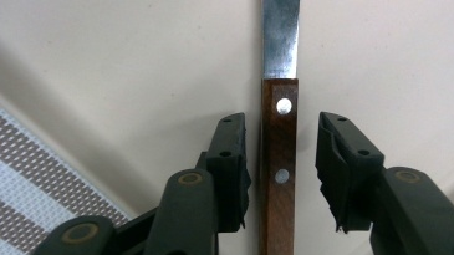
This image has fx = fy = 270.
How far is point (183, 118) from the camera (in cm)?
9.4
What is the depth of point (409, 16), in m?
0.108
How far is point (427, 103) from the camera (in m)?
0.123
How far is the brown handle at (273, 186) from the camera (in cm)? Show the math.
Real size ≈ 1.2 cm
Opposite edges: (260, 186), (294, 187)
Apparent size = √((294 − 260)² + (187 − 186)²) = 34 px
Distance from the camera = focal length × real size ÷ apparent size = 270 × 1.2 ÷ 34 = 9.5 cm
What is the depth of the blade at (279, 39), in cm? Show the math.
Real size ≈ 1.1 cm
Opposite edges: (264, 39), (296, 39)
Apparent size = 296 − 264 = 32 px
Distance from the camera = focal length × real size ÷ apparent size = 270 × 1.1 ÷ 32 = 9.3 cm
